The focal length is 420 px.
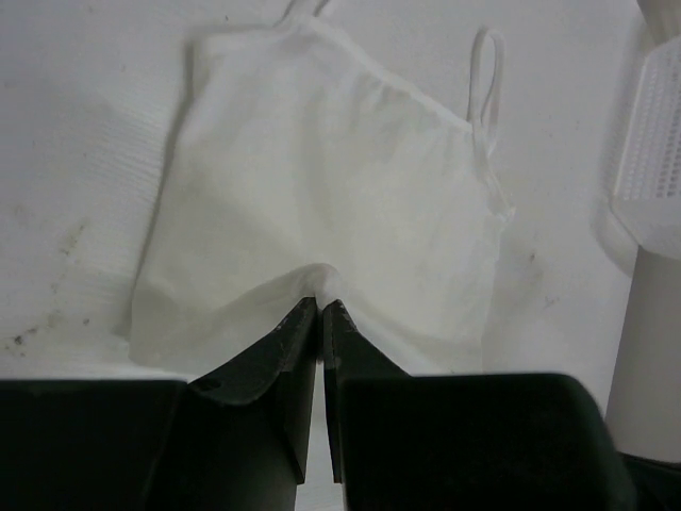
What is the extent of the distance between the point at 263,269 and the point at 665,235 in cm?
62.5

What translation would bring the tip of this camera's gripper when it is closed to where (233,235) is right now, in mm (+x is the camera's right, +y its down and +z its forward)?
(-53, -31, 91)

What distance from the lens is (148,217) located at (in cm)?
21.0

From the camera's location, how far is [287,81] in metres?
0.25

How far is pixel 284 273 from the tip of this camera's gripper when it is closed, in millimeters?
118

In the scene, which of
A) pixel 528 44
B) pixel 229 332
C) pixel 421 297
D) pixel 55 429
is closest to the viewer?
pixel 55 429

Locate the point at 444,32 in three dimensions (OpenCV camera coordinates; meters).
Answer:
(0.091, -0.186, 0.335)

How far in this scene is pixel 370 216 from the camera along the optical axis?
12.05 inches

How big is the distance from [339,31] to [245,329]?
0.20m

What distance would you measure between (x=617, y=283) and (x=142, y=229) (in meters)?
0.72

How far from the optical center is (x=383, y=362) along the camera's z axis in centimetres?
8.7

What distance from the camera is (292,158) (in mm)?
259

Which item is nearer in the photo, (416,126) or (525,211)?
(416,126)

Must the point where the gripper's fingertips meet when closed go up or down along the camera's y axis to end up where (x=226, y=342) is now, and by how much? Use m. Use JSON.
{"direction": "down", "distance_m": 0.031}

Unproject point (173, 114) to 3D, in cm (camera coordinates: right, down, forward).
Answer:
(-8.2, -7.6, 21.2)

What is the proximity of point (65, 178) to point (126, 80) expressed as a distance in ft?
0.18

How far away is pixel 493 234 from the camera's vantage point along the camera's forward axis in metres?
0.41

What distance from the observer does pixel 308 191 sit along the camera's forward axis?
10.59 inches

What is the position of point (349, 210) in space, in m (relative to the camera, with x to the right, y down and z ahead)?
(0.012, -0.036, 0.293)

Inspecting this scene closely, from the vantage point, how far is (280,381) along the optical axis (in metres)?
0.08

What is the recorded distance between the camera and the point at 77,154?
7.39 inches

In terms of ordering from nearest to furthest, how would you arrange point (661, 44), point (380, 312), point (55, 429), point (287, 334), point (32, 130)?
1. point (55, 429)
2. point (287, 334)
3. point (32, 130)
4. point (380, 312)
5. point (661, 44)

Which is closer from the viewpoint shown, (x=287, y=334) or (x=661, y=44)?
(x=287, y=334)

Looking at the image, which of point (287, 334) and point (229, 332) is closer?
point (287, 334)

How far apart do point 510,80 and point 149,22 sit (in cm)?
33.8

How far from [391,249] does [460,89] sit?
0.16 meters

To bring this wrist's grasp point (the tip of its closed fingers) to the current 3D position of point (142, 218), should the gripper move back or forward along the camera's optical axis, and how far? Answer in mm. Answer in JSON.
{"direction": "forward", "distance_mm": 59}
